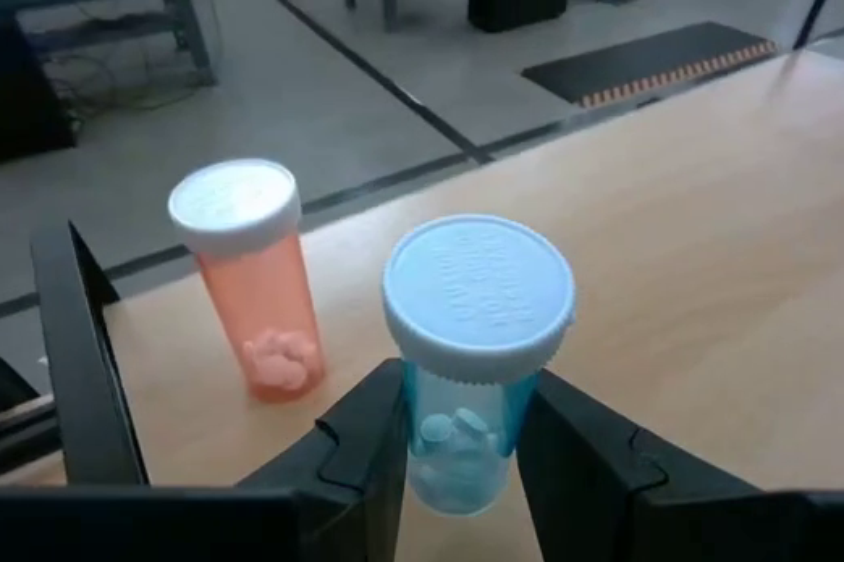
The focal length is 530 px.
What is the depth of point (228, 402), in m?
0.154
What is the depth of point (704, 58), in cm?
258.4
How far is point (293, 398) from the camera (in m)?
0.153
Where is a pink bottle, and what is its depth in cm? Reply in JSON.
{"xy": [235, 207], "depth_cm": 11.6}
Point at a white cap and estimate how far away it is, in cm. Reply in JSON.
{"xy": [479, 281], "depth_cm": 8.1}
